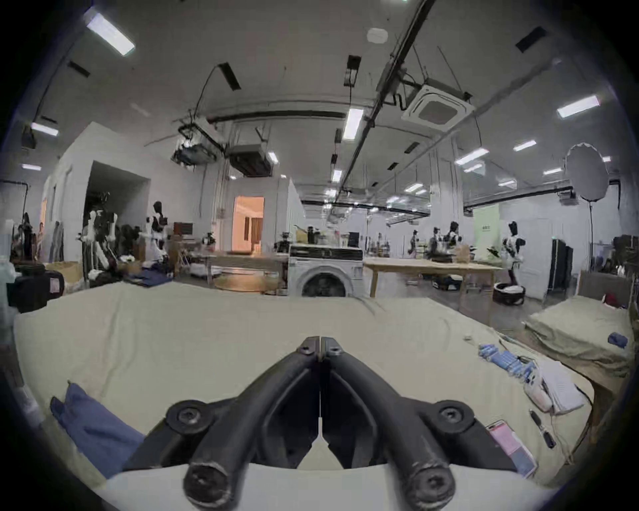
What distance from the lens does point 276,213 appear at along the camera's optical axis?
625.1 cm

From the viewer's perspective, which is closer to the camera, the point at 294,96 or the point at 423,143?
the point at 294,96

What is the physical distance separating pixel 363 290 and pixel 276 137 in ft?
24.564

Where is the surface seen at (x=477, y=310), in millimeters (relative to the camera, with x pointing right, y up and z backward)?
(2449, -846, -2182)

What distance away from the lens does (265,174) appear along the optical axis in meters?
5.985

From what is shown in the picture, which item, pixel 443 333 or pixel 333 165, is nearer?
pixel 443 333

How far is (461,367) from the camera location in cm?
35.0

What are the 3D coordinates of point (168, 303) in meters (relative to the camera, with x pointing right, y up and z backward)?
(-0.669, -0.212, -0.647)

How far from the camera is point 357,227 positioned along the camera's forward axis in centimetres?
812.6

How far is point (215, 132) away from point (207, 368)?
4954 millimetres

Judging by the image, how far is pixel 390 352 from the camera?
0.471 metres

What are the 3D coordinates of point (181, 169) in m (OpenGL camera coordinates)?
(-4.225, 2.658, -4.418)

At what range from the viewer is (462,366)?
0.355 m

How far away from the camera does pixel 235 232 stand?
6.343 metres

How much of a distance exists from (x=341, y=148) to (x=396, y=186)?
3114 mm

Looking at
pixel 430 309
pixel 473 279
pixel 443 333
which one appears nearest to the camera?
pixel 443 333

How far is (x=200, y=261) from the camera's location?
355.8cm

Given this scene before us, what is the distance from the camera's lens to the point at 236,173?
6.268 meters

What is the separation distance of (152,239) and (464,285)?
5293 millimetres

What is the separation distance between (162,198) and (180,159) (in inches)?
63.24

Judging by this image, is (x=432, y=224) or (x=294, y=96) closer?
(x=294, y=96)

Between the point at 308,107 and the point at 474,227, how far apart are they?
5.715 m

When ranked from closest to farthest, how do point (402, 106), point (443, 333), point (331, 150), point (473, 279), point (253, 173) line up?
point (443, 333) → point (402, 106) → point (473, 279) → point (253, 173) → point (331, 150)
